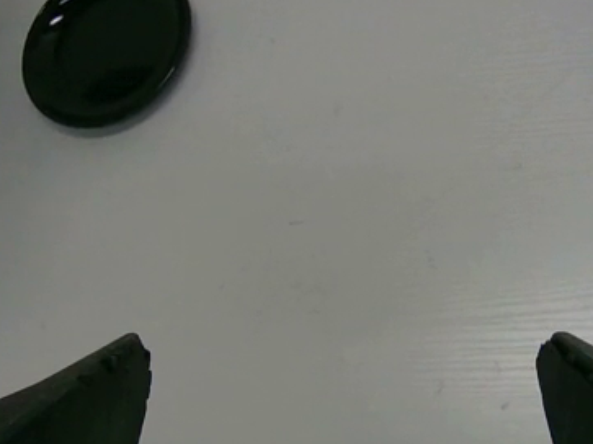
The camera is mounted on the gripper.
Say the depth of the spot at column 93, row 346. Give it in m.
The spot at column 93, row 346 sits about 0.458 m away.
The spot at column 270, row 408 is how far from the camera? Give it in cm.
The camera is 40.4 cm from the spot at column 270, row 408.
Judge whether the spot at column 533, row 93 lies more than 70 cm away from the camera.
No
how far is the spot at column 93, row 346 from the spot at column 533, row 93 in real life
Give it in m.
About 0.346 m.
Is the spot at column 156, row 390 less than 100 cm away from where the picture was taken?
Yes
